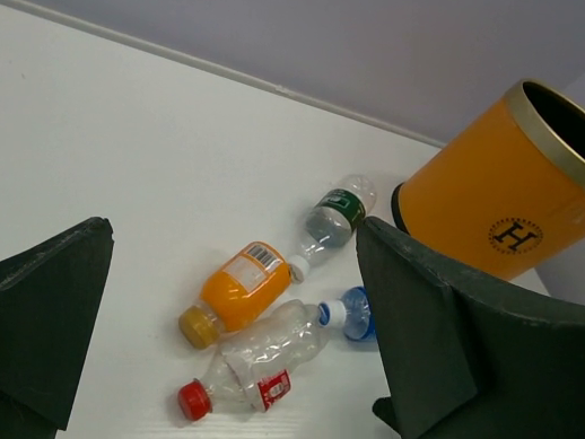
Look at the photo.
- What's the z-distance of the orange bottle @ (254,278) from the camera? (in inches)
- 17.1 in.
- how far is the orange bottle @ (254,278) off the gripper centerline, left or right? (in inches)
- Right by 0.4 in.
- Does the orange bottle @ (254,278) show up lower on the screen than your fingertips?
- Yes.
